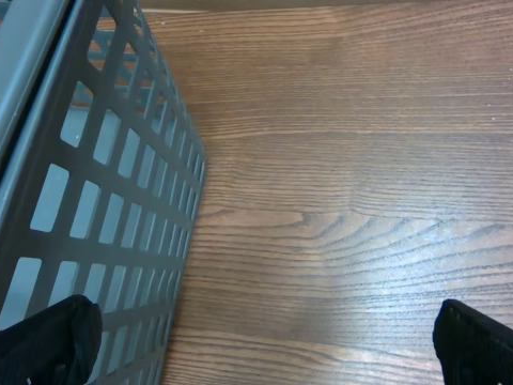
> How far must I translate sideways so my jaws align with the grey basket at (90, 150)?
Roughly 0.072m to the left for the grey basket at (90, 150).
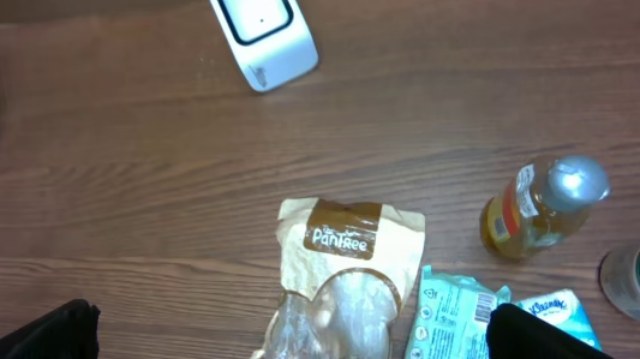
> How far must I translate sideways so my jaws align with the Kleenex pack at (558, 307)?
Roughly 0.214m to the right for the Kleenex pack at (558, 307).
